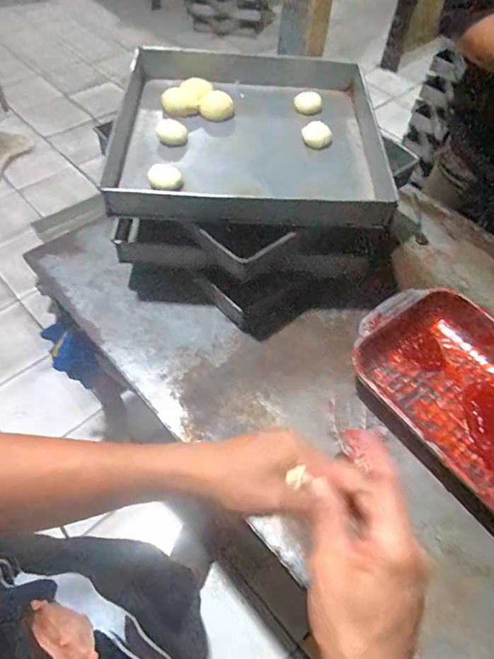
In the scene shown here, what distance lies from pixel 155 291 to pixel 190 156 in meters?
0.260

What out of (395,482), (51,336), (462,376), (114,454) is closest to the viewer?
(114,454)

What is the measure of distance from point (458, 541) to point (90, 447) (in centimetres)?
57.0

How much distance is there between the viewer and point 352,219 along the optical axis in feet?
2.363

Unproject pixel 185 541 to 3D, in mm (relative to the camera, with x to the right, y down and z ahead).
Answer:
(-171, 583, 1253)

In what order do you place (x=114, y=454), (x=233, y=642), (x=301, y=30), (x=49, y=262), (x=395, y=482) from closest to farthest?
(x=114, y=454), (x=395, y=482), (x=49, y=262), (x=233, y=642), (x=301, y=30)

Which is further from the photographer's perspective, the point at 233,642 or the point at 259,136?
the point at 233,642

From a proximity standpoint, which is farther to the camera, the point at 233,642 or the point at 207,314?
the point at 233,642

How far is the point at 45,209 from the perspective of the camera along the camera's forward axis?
221.7 centimetres

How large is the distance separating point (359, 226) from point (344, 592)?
57.4 centimetres

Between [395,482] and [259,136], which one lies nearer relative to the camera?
[395,482]

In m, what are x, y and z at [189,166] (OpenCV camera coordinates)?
(-0.106, -0.300, 0.838)

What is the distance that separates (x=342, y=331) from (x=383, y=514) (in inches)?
20.33

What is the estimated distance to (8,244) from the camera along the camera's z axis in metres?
1.821

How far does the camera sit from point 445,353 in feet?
2.639

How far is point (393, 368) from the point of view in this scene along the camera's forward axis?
2.588ft

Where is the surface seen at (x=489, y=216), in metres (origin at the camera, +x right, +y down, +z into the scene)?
(0.542, -0.252, 1.014)

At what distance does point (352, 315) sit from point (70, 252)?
0.566 meters

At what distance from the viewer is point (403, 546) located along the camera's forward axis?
285 mm

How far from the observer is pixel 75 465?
0.339 m

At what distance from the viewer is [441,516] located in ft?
2.201

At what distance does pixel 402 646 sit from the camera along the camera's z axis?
269 mm

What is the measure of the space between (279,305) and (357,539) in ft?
1.847
